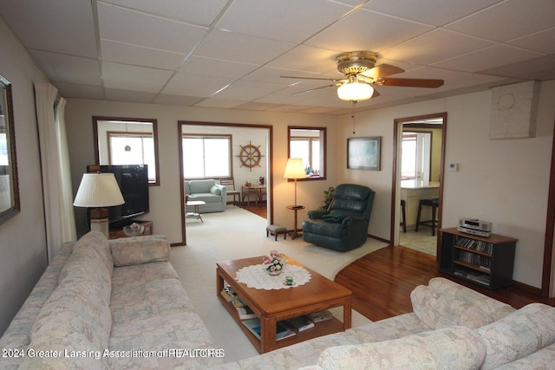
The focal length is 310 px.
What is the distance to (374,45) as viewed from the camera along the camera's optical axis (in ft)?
7.62

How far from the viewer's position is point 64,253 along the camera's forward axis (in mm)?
2467

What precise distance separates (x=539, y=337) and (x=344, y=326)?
1500 millimetres

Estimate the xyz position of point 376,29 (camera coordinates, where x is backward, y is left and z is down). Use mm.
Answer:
(-2037, -645, -1008)

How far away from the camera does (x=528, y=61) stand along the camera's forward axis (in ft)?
8.95

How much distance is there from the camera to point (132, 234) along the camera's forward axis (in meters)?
3.82

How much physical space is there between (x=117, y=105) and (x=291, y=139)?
6.62m

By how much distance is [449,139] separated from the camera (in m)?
4.42

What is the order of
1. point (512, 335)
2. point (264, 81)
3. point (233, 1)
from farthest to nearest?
1. point (264, 81)
2. point (233, 1)
3. point (512, 335)

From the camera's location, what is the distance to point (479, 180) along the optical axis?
13.3 feet

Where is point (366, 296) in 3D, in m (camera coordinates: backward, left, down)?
(-3.41, -0.97, 1.22)

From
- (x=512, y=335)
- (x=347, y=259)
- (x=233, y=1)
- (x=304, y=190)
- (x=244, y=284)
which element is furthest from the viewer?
(x=304, y=190)

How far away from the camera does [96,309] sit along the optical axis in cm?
169

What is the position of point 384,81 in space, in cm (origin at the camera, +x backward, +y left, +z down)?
(-267, -91, -88)

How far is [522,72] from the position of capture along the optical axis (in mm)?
3078

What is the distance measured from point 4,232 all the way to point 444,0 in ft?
8.90

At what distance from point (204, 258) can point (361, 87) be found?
3399mm

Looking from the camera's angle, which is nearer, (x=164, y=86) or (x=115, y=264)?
(x=115, y=264)

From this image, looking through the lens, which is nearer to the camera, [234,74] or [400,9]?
[400,9]

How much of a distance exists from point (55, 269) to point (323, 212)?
164 inches

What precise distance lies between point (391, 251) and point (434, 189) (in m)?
2.17

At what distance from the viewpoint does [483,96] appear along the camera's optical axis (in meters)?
3.97
